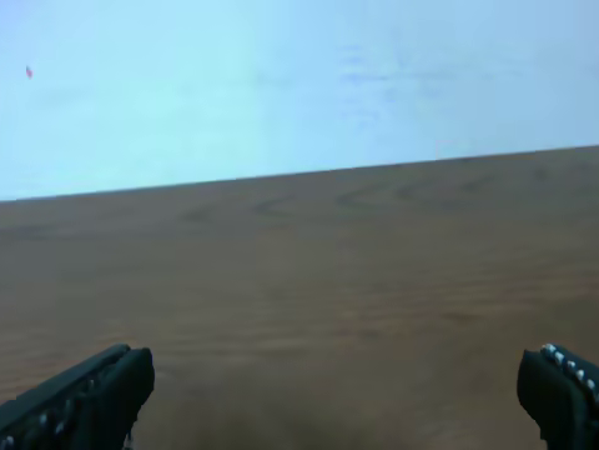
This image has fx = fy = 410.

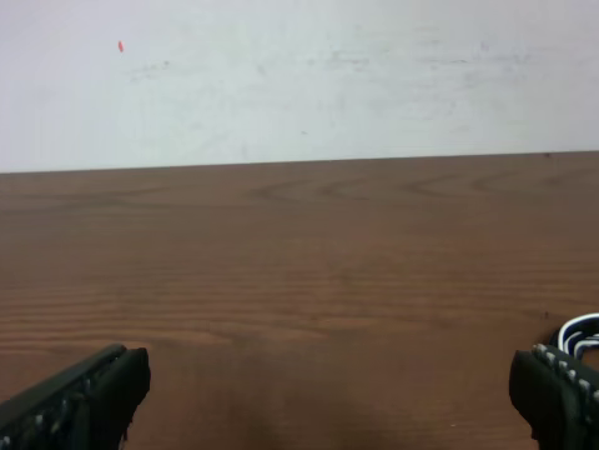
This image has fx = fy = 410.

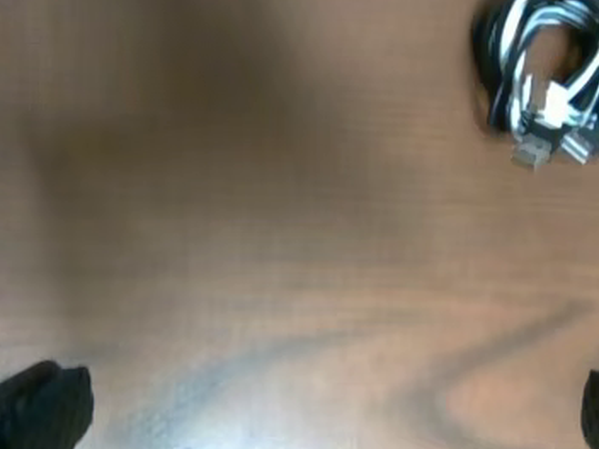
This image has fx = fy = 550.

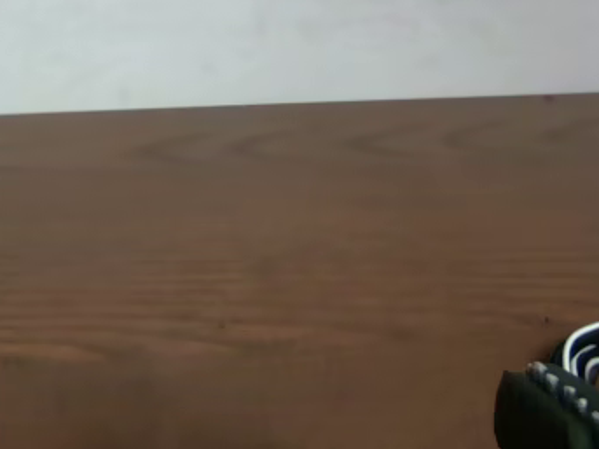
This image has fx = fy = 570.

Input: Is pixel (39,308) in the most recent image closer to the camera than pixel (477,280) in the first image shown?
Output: Yep
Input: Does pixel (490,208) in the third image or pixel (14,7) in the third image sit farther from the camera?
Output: Pixel (490,208) in the third image
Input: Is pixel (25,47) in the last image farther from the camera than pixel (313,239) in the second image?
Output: Yep
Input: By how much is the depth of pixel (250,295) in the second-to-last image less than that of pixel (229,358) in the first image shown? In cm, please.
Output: 11.7 centimeters
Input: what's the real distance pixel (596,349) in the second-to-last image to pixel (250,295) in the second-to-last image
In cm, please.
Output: 17.4 centimeters
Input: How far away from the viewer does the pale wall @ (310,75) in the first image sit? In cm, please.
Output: 56.2 centimeters
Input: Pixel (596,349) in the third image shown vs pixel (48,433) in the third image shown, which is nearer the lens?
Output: Pixel (48,433) in the third image shown
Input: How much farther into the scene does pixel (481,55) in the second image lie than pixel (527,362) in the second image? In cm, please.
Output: 43.6 centimeters
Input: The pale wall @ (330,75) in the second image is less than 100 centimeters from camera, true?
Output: Yep
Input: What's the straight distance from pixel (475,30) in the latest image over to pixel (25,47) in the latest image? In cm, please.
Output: 45.4 centimeters
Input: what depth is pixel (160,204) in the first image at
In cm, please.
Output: 56.8 centimeters
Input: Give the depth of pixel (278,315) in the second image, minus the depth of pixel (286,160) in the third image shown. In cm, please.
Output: 10.6 centimeters
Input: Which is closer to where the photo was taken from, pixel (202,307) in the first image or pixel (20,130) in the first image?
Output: Pixel (202,307) in the first image
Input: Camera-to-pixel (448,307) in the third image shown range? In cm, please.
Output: 24.7 centimeters
